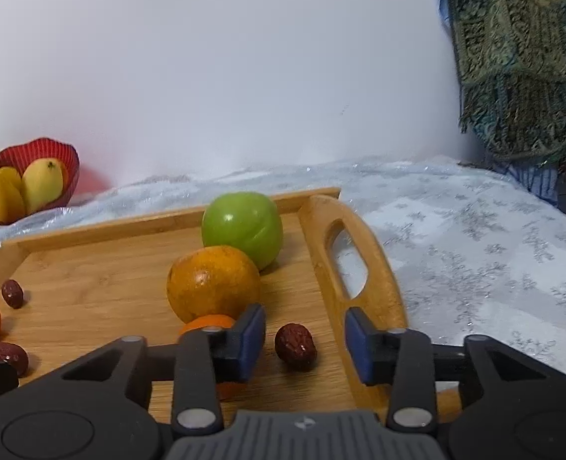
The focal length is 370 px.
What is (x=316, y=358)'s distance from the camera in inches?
7.11

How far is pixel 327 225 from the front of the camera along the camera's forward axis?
0.276m

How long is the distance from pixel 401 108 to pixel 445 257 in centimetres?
45.9

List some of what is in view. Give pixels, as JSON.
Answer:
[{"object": "small mandarin", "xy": [206, 324]}]

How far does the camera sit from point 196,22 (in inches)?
22.17

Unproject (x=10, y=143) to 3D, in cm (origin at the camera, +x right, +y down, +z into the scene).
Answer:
(-59.4, -18.1, 62.5)

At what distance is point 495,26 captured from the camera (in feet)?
1.504

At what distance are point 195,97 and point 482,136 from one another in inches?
19.13

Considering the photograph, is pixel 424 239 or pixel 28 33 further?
pixel 28 33

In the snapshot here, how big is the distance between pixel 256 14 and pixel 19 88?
0.508 m

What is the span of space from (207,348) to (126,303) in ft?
0.608

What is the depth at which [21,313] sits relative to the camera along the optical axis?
24.1 cm

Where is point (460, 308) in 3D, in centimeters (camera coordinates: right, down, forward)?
(10.9, 4.9, 20.7)

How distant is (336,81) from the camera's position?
2.018 feet

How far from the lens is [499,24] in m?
0.450

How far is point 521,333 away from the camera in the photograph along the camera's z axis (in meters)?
0.178

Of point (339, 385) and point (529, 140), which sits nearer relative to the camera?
point (339, 385)

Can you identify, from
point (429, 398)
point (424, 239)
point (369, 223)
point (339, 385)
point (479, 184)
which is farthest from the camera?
point (479, 184)
